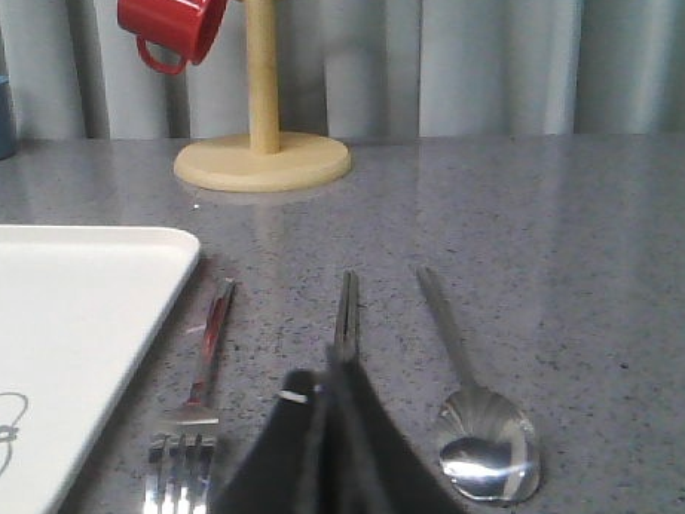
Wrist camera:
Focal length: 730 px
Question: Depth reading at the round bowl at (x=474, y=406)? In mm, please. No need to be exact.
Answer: 289 mm

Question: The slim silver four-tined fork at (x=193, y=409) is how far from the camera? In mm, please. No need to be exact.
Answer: 295 mm

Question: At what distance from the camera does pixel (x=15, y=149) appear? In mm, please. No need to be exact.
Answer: 662 mm

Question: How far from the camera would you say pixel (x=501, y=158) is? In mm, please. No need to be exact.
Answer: 637 mm

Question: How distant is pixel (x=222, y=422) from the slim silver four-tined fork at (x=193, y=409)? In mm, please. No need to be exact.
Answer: 14 mm

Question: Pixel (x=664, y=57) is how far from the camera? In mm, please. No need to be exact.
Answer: 668 mm

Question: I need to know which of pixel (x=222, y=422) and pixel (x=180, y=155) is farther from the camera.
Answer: Pixel (x=180, y=155)

